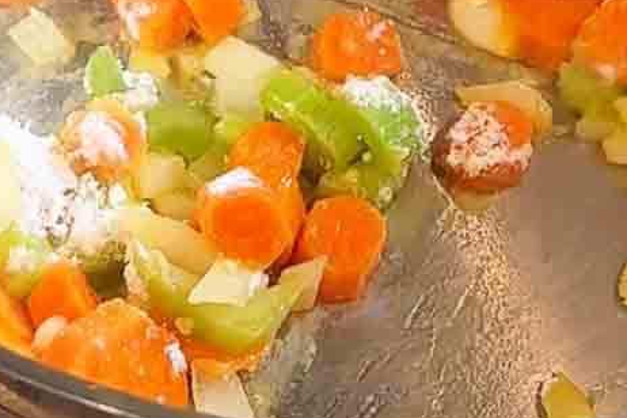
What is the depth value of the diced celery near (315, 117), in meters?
0.578 m.
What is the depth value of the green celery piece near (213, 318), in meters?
0.546 m.
